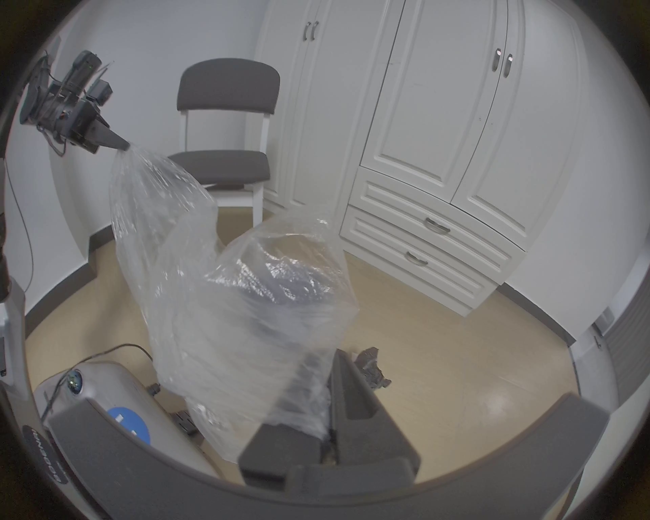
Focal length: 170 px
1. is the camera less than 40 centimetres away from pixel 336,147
No.
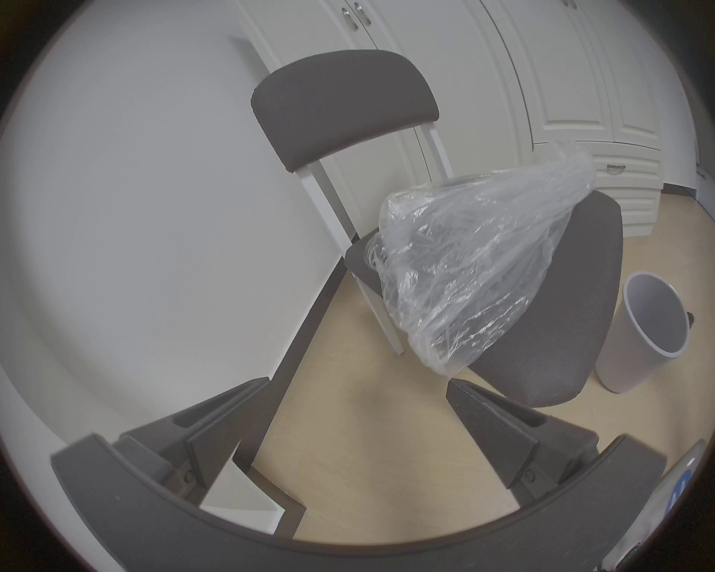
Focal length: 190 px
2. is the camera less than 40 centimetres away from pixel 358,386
No.
